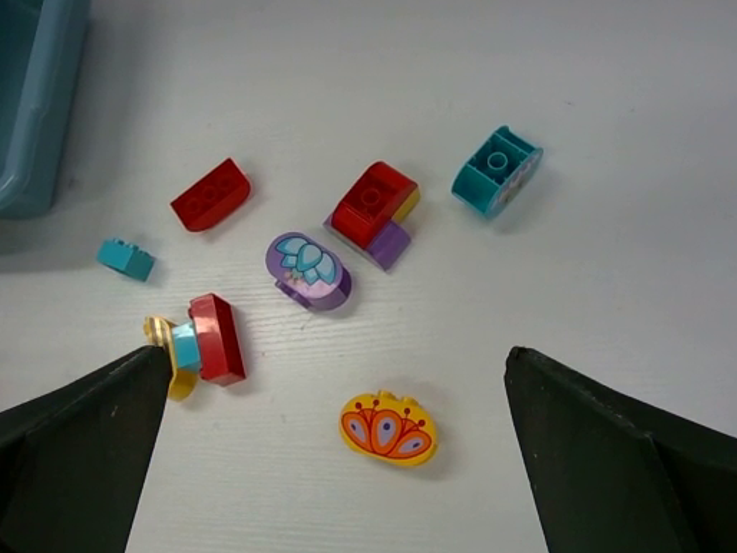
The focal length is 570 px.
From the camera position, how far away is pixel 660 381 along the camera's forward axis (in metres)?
0.368

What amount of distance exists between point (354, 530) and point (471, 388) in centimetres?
12.2

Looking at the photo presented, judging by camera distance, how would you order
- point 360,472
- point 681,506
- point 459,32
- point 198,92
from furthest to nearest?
point 198,92 → point 459,32 → point 360,472 → point 681,506

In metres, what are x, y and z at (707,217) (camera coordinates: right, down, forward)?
(0.229, -0.040, 0.394)

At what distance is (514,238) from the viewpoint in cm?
41.4

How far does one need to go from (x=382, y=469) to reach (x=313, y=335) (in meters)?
0.107

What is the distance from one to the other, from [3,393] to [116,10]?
396 millimetres

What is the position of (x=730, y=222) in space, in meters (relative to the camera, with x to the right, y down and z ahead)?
(0.242, -0.036, 0.390)

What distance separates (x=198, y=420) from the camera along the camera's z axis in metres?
0.416

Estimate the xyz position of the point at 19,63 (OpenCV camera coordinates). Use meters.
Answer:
(-0.356, -0.217, 0.550)

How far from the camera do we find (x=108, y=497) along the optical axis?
110 millimetres

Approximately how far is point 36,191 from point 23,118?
2.52 inches

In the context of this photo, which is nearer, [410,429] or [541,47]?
[410,429]

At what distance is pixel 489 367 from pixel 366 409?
3.55 inches

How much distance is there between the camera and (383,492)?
1.236 feet

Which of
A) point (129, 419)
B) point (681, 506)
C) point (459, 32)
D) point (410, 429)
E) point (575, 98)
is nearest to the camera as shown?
point (681, 506)

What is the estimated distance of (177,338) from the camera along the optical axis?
1.331ft

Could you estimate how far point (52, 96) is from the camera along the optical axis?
455 mm

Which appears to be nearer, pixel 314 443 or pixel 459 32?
pixel 314 443

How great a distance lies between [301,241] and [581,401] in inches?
12.71

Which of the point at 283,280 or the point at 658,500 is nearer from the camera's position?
the point at 658,500

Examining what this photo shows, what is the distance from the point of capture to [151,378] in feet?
0.446

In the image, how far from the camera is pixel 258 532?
1.257 feet
